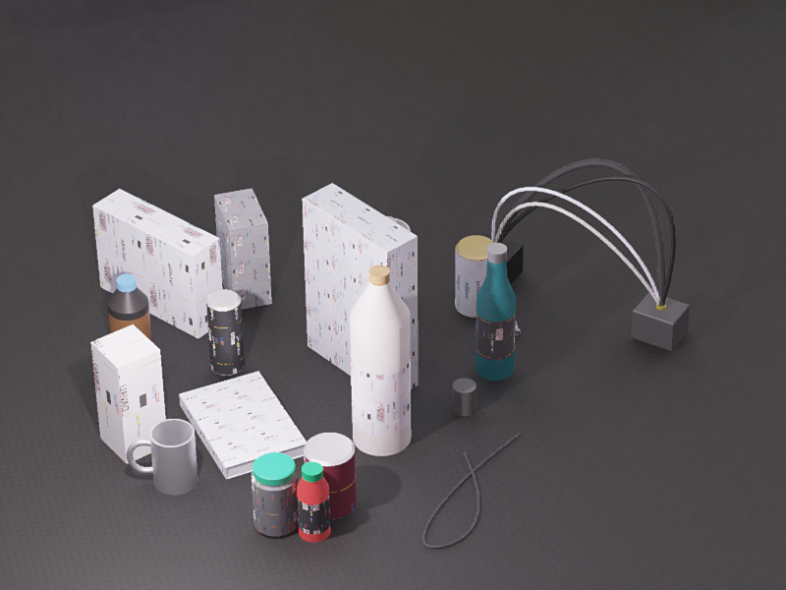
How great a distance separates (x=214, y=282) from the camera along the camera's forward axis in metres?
4.05

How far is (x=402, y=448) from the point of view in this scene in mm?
3843

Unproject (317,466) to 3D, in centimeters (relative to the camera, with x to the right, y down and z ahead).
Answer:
(-10.7, 24.4, 363.3)

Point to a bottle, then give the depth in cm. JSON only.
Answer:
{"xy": [495, 319], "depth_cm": 390.6}

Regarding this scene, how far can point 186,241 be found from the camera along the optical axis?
400.3 centimetres

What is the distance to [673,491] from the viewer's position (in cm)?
376.5

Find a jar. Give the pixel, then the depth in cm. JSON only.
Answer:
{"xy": [274, 495], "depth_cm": 363.8}

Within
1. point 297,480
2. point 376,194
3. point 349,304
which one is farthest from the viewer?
point 376,194

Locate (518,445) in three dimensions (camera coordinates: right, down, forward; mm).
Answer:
(189, 227, 3851)

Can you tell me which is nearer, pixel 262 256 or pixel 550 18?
pixel 262 256

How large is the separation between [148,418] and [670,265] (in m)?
0.85

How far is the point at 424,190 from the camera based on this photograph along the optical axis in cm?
440.1

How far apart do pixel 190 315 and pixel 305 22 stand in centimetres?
98.7

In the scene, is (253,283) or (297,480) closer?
(297,480)

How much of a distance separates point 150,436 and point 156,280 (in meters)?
0.41

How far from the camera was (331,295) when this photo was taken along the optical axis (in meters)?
3.93

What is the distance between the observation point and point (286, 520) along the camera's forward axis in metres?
3.67

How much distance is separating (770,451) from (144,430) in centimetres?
93.7

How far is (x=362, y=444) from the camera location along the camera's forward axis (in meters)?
3.84
